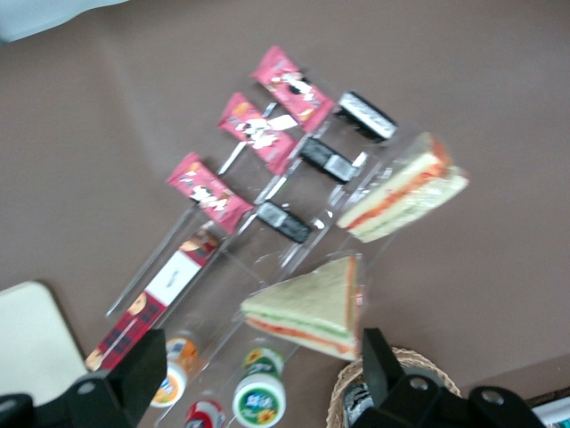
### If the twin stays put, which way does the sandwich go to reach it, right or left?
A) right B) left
A)

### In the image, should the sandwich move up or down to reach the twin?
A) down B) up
B)

